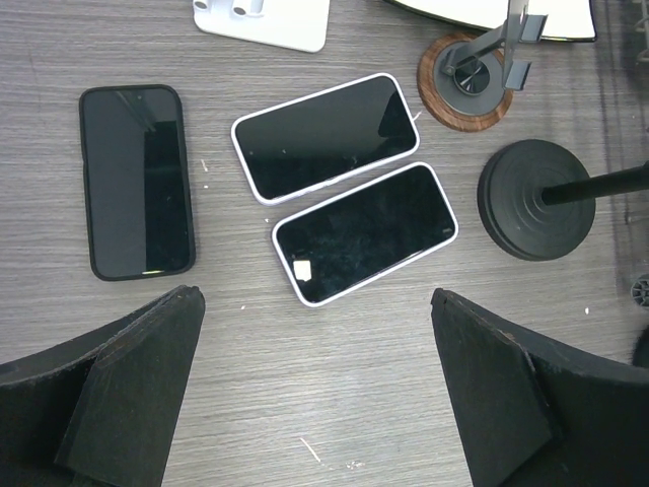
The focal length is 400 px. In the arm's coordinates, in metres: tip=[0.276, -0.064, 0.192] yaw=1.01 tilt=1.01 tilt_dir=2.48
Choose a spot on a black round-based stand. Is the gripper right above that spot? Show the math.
Black round-based stand: at (537, 193)
Going straight down, the gripper lands at: (285, 296)
Offset right in the picture ~ 0.219 m
Offset up in the picture ~ 0.088 m
Picture right, in the arm's axes = (cos(yaw), sin(yaw)) = (cos(1.01), sin(1.01)) = (0.532, 0.847)
Picture up, in the arm's axes = (-sin(yaw), cos(yaw)) = (-0.847, 0.532)
Move = offset right * picture right + offset up * picture up = 0.219 * (0.532, 0.847) + 0.088 * (-0.847, 0.532) = (0.042, 0.232) m
Goal = tip + move = (0.276, -0.064) + (0.042, 0.232) = (0.318, 0.168) m
Distance to move = sqrt(0.042**2 + 0.232**2) = 0.236 m
Lined up (within 0.02 m)? 0.236 >= 0.02, so no
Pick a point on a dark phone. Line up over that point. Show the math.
Dark phone: at (359, 235)
Going straight down, the gripper lands at: (285, 296)
Offset right in the picture ~ 0.060 m
Offset up in the picture ~ 0.048 m
Picture right, in the arm's axes = (cos(yaw), sin(yaw)) = (cos(1.01), sin(1.01)) = (0.532, 0.847)
Picture up, in the arm's axes = (-sin(yaw), cos(yaw)) = (-0.847, 0.532)
Move = offset right * picture right + offset up * picture up = 0.060 * (0.532, 0.847) + 0.048 * (-0.847, 0.532) = (-0.009, 0.076) m
Goal = tip + move = (0.276, -0.064) + (-0.009, 0.076) = (0.267, 0.012) m
Distance to move = sqrt((-0.009)**2 + 0.076**2) = 0.077 m
Already lined up (within 0.02 m)? 0.077 >= 0.02, so no
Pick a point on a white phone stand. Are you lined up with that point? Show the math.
White phone stand: at (294, 24)
Going straight down, the gripper lands at: (285, 296)
Offset right in the picture ~ 0.005 m
Offset up in the picture ~ 0.229 m
Picture right, in the arm's axes = (cos(yaw), sin(yaw)) = (cos(1.01), sin(1.01)) = (0.532, 0.847)
Picture up, in the arm's axes = (-sin(yaw), cos(yaw)) = (-0.847, 0.532)
Move = offset right * picture right + offset up * picture up = 0.005 * (0.532, 0.847) + 0.229 * (-0.847, 0.532) = (-0.191, 0.126) m
Goal = tip + move = (0.276, -0.064) + (-0.191, 0.126) = (0.085, 0.062) m
Distance to move = sqrt((-0.191)**2 + 0.126**2) = 0.229 m
Lined up (within 0.02 m)? 0.229 >= 0.02, so no
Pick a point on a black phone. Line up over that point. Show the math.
Black phone: at (136, 180)
Going straight down, the gripper lands at: (285, 296)
Offset right in the picture ~ -0.116 m
Offset up in the picture ~ 0.088 m
Picture right, in the arm's axes = (cos(yaw), sin(yaw)) = (cos(1.01), sin(1.01)) = (0.532, 0.847)
Picture up, in the arm's axes = (-sin(yaw), cos(yaw)) = (-0.847, 0.532)
Move = offset right * picture right + offset up * picture up = -0.116 * (0.532, 0.847) + 0.088 * (-0.847, 0.532) = (-0.136, -0.051) m
Goal = tip + move = (0.276, -0.064) + (-0.136, -0.051) = (0.140, -0.115) m
Distance to move = sqrt((-0.136)**2 + (-0.051)**2) = 0.145 m
Already lined up (within 0.02 m)? 0.145 >= 0.02, so no
